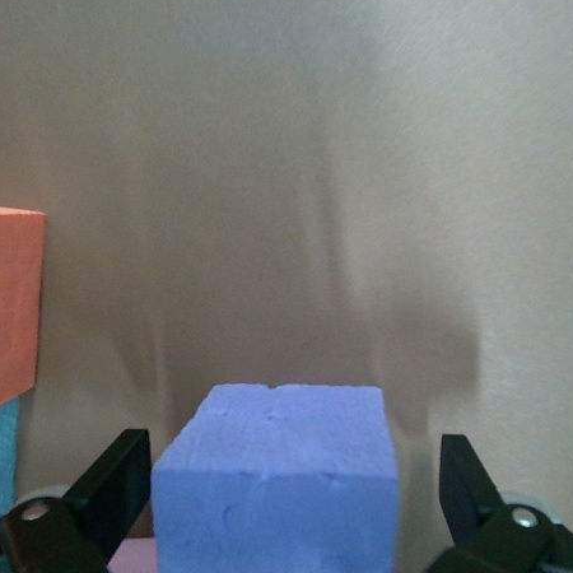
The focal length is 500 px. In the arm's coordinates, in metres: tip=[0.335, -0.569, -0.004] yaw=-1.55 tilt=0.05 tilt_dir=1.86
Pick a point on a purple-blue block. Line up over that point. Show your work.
Purple-blue block: pixel (276, 483)
Where the gripper would land: (296, 459)
Gap right in the picture ~ 0.002 m
Gap up in the picture ~ 0.022 m (as if seen from straight overhead; perspective puts the point's pixel below the landing spot)
Picture right, in the arm's axes = (cos(yaw), sin(yaw)) = (cos(-1.55), sin(-1.55)) = (0.021, -1.000)
Picture up, in the arm's axes = (-sin(yaw), cos(yaw)) = (1.000, 0.021)
Move = gap right * picture right + gap up * picture up = 0.002 * (0.021, -1.000) + 0.022 * (1.000, 0.021) = (0.022, -0.002) m
New position = tip + move = (0.335, -0.569) + (0.022, -0.002) = (0.357, -0.571) m
Length of the move = sqrt(0.022**2 + (-0.002)**2) = 0.022 m
Already lined up (within 0.02 m)? 0.022 >= 0.02, so no
